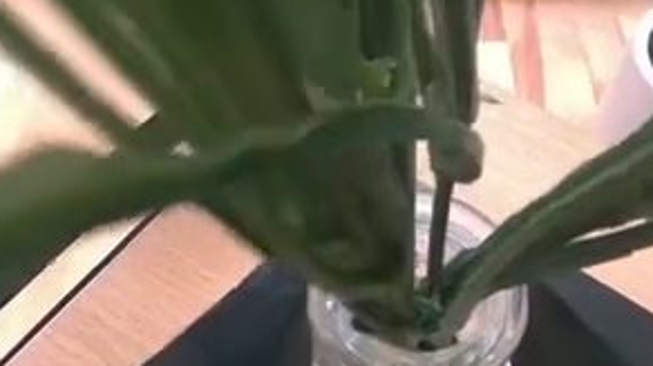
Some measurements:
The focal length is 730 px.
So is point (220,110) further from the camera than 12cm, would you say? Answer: no
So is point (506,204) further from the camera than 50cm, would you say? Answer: no
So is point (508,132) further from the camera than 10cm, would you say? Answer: yes
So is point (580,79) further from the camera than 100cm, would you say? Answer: no
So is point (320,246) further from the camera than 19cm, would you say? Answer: no
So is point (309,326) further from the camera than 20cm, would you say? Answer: no
